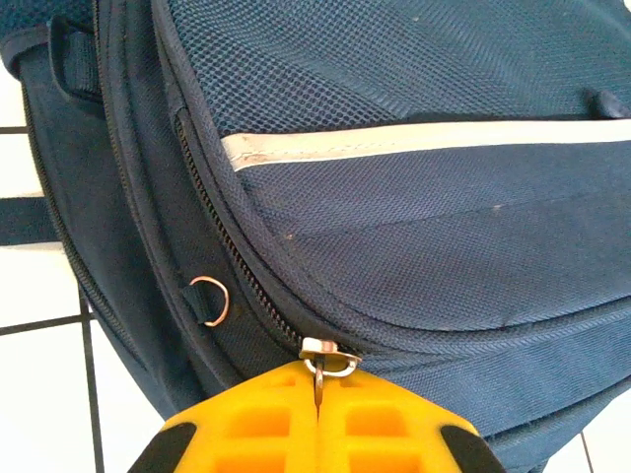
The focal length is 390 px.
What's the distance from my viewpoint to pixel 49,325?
7.4 inches
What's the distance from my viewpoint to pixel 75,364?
7.4 inches
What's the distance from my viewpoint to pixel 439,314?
3.7 inches
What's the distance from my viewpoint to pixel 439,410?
2.7 inches
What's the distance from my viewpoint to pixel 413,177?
4.5 inches
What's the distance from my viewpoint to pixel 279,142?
4.1 inches
